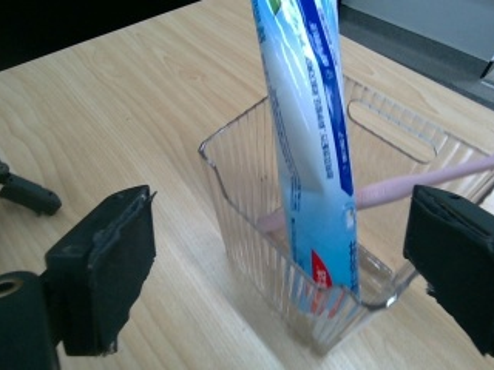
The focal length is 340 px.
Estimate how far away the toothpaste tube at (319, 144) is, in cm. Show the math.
True span ≈ 3.4 cm
Endpoints: (276, 149), (346, 142)
Apparent span = √((346 − 276)² + (149 − 142)²) = 70 px
Depth = focal length × true span / apparent span = 340 × 3.4 / 70 = 16.5 cm
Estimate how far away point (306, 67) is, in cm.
15.3
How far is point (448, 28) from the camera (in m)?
1.378
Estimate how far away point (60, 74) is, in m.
0.397
